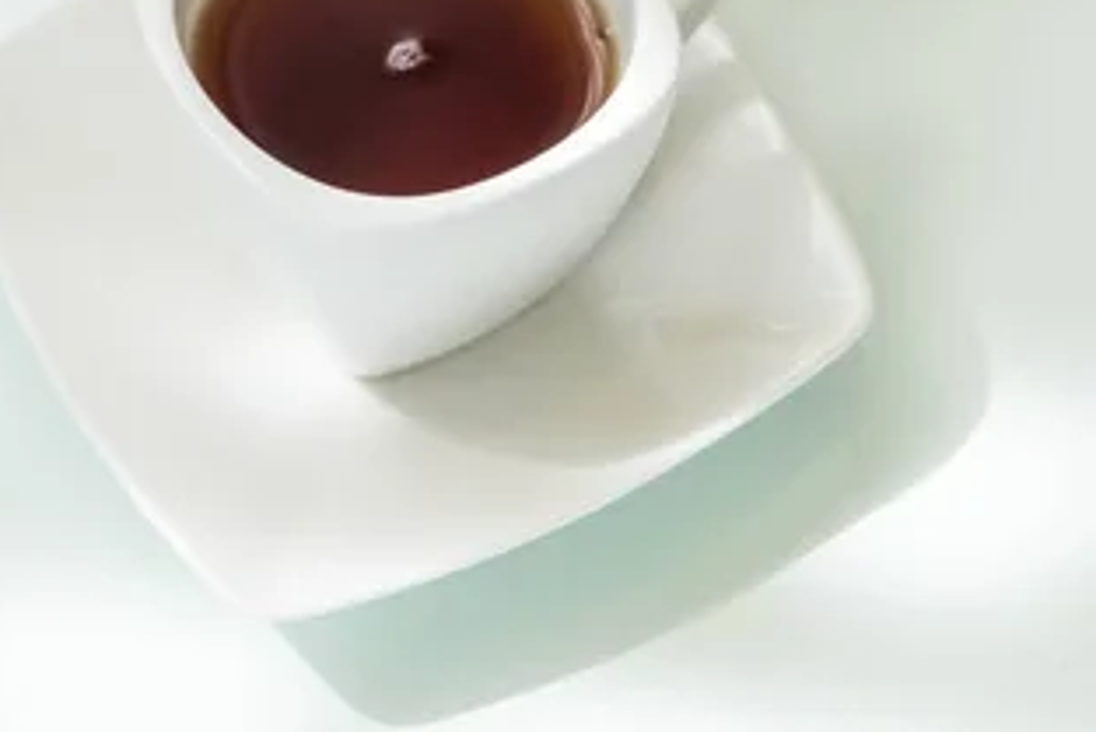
How wide should I open the fingers to get around the square saucer at (428, 432), in millimeters?
=> That'd be about 141 mm.
What depth would a depth sensor at the camera report for the white teacup, in millimeters?
=> It's roughly 651 mm from the lens.
